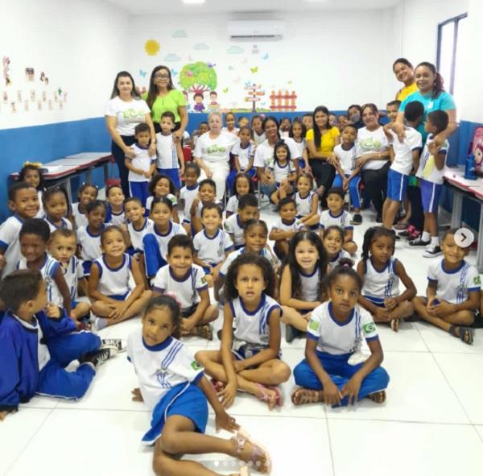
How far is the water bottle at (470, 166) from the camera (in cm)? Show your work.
Endpoints: (470, 153), (470, 179)
Real size ~ 21.2 cm
Apparent size = 179 - 153 = 26 px
Focal length ~ 500 px
Depth = focal length * real size / apparent size = 500 * 21.2 / 26 = 407.7 cm
